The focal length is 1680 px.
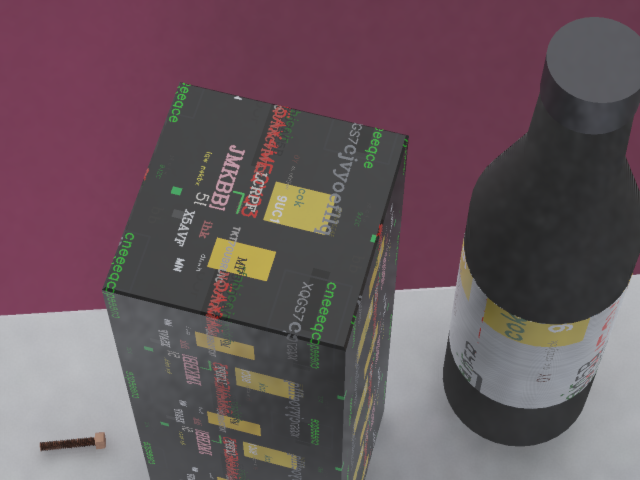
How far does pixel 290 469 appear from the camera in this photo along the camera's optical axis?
55.8 centimetres

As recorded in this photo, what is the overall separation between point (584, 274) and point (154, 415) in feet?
0.485

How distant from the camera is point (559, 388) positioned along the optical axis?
2.058ft

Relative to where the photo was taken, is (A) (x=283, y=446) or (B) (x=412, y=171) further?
(B) (x=412, y=171)

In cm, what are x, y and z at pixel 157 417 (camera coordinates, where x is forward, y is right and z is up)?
(54.9, -5.3, -5.8)

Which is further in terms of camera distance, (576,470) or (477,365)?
(576,470)

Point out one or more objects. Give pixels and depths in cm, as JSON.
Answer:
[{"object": "bolt", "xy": [75, 443], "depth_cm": 67.2}, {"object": "box", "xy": [259, 291], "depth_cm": 47.1}]

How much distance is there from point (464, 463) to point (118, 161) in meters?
1.083

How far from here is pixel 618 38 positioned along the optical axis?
490 millimetres

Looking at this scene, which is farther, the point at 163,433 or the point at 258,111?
the point at 163,433

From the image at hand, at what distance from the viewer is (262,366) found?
0.488 m

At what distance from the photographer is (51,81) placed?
1755mm

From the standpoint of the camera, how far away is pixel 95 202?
1687 mm

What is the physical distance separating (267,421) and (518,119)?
124.2 centimetres

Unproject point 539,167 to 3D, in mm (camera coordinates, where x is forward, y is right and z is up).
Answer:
(522, 68, 23)

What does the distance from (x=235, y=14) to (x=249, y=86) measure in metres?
0.093

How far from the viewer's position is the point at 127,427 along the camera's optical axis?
0.680 metres

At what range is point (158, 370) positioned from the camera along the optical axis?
1.683 ft
